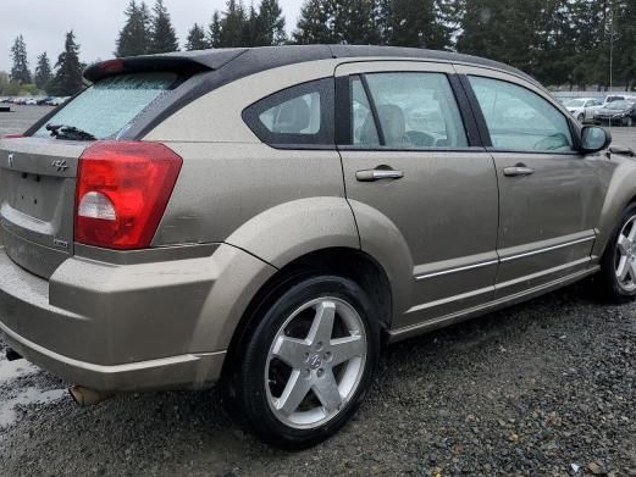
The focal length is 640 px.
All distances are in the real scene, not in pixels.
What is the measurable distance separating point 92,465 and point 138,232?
1.11 meters

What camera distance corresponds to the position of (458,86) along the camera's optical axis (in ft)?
11.4

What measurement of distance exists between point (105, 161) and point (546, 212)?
2.61 metres

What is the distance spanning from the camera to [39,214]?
2.64 metres

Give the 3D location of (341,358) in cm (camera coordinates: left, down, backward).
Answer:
(-10, 53, -283)

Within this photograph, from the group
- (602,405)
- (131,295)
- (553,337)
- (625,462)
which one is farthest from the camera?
(553,337)

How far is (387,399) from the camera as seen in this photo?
3.24 m

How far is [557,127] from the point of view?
4078mm

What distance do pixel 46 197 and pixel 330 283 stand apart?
1213mm

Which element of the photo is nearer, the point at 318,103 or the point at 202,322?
the point at 202,322

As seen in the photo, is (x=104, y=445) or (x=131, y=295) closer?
(x=131, y=295)

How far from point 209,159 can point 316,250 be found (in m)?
0.59

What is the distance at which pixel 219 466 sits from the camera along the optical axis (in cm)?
268

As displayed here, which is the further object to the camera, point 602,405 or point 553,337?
point 553,337

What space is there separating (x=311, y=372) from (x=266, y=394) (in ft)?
0.83

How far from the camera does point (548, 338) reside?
4021 mm

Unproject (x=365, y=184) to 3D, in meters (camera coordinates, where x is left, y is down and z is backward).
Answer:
(-0.21, -0.24, -2.85)

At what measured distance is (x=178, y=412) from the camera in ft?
10.2

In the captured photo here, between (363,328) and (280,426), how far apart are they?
1.89ft

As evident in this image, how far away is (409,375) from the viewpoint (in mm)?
3524

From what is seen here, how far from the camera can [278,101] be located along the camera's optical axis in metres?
2.70

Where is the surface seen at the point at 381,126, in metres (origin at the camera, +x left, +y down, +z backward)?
(-0.30, -0.53, -3.03)

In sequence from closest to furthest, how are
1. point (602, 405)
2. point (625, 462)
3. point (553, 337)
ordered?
point (625, 462) → point (602, 405) → point (553, 337)
